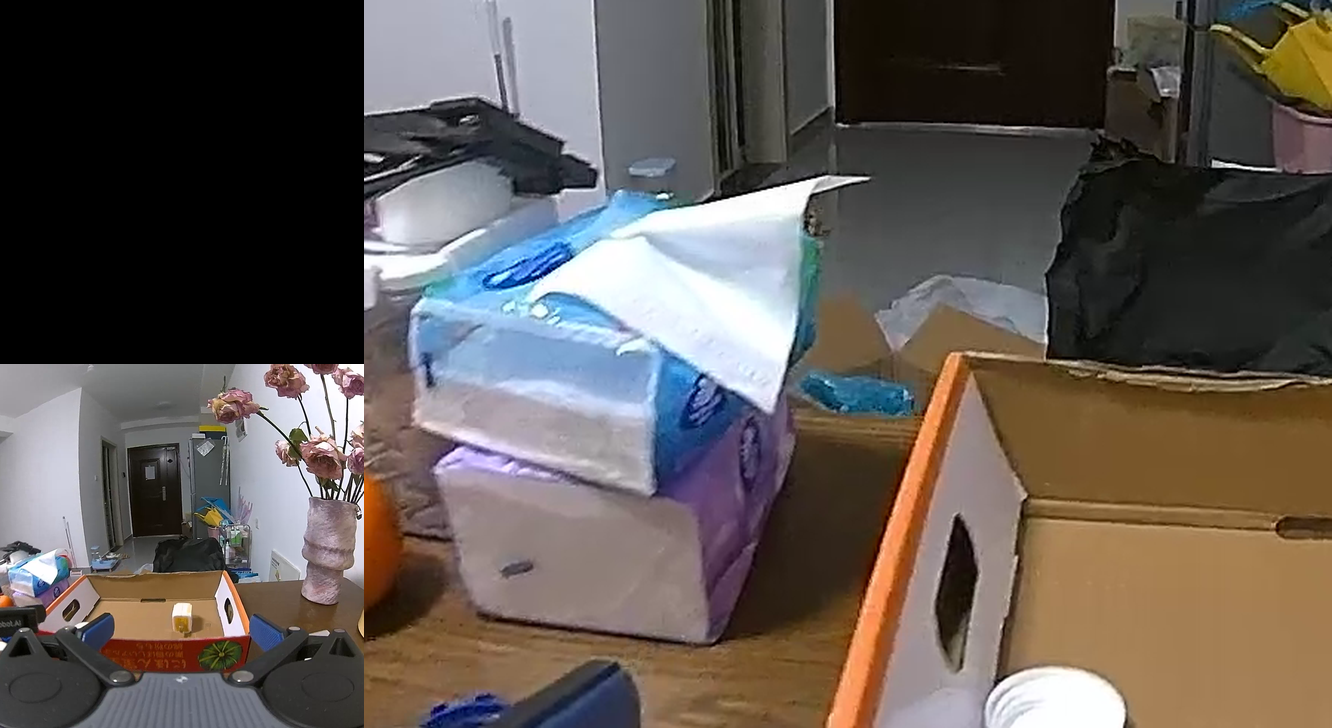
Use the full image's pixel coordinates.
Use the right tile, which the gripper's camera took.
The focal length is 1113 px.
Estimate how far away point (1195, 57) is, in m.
2.899
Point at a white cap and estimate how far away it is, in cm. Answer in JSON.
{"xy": [1054, 722], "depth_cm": 32.1}
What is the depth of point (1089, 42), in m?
4.498
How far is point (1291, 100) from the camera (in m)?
2.547
